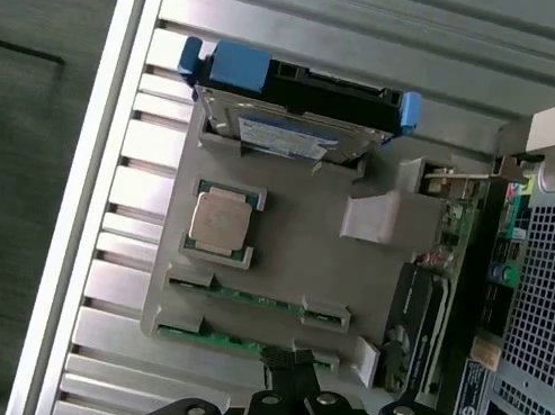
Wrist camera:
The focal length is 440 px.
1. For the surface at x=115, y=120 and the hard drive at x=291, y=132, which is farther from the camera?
surface at x=115, y=120
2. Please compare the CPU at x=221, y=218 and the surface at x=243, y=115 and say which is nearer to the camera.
surface at x=243, y=115
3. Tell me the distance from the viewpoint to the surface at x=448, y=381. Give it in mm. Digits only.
360
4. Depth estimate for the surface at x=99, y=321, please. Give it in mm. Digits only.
360
